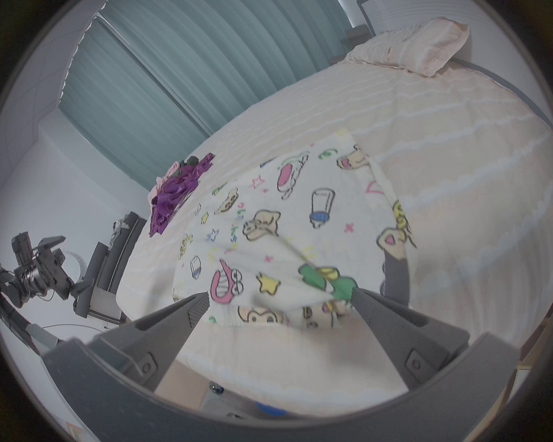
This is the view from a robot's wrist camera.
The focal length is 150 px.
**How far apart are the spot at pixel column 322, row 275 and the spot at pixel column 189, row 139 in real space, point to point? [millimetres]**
approx 1947 millimetres

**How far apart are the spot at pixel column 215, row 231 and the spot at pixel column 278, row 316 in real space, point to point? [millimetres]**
approx 128 millimetres

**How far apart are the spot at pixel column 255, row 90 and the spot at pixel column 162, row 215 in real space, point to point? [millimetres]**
approx 1354 millimetres

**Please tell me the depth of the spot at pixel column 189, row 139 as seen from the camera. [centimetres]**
Approximately 143.2 centimetres.

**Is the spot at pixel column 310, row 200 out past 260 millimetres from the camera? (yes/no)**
no

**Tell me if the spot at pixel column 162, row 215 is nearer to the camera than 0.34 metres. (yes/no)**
no

